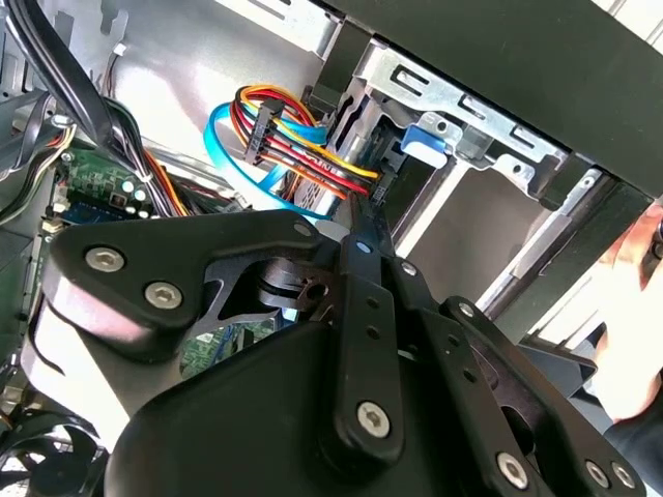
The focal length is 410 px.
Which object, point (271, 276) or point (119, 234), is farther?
point (271, 276)

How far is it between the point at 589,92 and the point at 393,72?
0.207 feet

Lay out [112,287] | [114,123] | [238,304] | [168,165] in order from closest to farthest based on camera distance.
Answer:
[112,287], [238,304], [114,123], [168,165]

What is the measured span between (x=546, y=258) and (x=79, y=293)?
0.523 ft

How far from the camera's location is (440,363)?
8.4cm

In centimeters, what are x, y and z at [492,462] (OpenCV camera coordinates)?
(2.6, 3.4, 6.4)

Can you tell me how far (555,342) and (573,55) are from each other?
39.8cm

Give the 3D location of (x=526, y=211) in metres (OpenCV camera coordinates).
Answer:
(0.088, -0.015, 0.182)

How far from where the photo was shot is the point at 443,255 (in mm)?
257

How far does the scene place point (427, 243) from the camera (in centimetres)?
28.3

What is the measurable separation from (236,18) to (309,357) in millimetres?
253

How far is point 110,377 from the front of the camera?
0.217ft

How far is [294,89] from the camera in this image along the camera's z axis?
0.941ft

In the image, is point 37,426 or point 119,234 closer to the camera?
point 119,234

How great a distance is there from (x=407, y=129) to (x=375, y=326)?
9.0 centimetres

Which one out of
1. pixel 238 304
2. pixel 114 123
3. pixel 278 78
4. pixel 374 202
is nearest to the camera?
pixel 238 304

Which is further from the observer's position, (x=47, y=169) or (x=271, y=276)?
(x=47, y=169)

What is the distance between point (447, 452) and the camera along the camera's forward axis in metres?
0.072

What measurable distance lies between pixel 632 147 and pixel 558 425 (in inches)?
4.09

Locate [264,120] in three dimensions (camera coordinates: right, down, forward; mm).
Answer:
(-24, -46, 150)

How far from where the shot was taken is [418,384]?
0.281ft

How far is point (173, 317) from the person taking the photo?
7.0 centimetres

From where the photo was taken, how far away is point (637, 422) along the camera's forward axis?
1.741 feet
